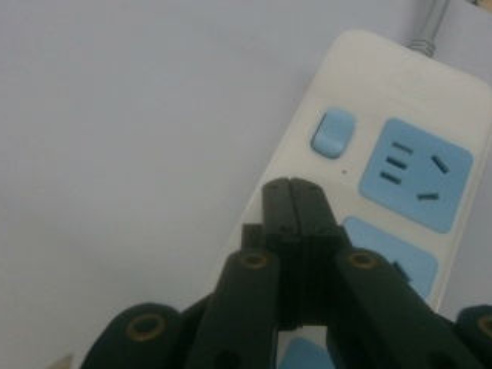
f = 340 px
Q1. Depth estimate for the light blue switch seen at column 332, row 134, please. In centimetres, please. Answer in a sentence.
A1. The z-distance from the camera to the light blue switch seen at column 332, row 134 is 12.4 centimetres.

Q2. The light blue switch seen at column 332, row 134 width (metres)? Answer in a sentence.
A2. The physical width of the light blue switch seen at column 332, row 134 comes out to 0.011 metres.

